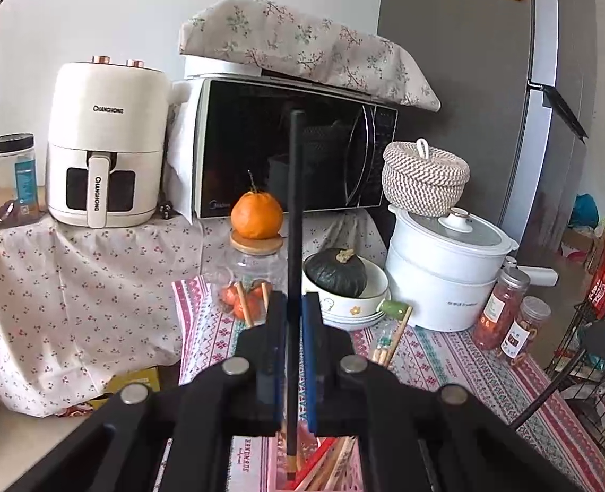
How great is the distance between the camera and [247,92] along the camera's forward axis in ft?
1.604

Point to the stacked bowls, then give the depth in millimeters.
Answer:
(353, 307), 488 millimeters

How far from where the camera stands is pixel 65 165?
431 millimetres

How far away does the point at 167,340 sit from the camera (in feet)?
2.134

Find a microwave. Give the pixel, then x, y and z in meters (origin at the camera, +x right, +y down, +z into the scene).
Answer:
(254, 143), at (-0.083, -0.178, 0.542)

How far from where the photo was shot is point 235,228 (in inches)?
19.25

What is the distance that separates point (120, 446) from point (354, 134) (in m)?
0.688

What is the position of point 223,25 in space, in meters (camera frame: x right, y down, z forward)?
(-0.113, -0.317, 0.384)

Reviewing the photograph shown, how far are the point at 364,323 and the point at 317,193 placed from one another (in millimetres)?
300

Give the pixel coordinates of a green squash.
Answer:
(339, 274)

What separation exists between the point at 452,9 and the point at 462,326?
79.9 cm

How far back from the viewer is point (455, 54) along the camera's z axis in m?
0.687

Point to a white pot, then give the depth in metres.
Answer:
(446, 268), 0.483 metres

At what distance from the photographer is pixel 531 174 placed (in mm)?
597

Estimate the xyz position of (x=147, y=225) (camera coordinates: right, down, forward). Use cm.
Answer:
(-29.1, -3.4, 56.6)

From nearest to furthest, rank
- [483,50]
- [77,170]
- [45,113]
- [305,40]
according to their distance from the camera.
1. [77,170]
2. [305,40]
3. [45,113]
4. [483,50]

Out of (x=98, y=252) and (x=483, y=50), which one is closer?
(x=98, y=252)

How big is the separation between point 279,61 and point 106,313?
1.858 ft

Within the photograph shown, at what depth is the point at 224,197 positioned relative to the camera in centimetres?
55.5

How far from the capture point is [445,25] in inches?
26.84

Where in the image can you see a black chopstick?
[295, 205]
